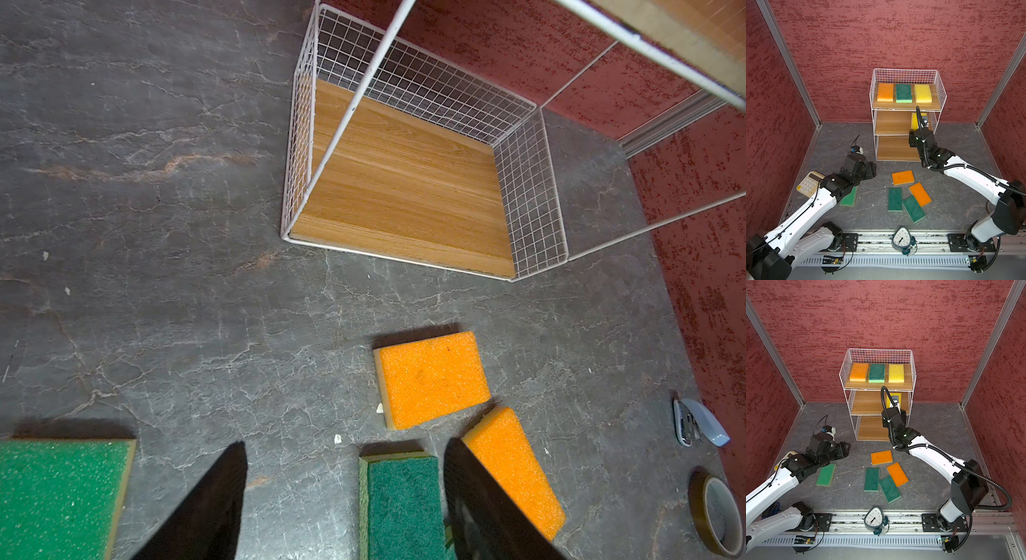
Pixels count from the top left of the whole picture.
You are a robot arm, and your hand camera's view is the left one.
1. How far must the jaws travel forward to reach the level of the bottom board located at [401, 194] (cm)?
30.1
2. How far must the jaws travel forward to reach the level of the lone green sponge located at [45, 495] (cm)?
5.1
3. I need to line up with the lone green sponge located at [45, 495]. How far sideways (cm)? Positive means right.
-17.2
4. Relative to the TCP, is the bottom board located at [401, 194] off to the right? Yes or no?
yes
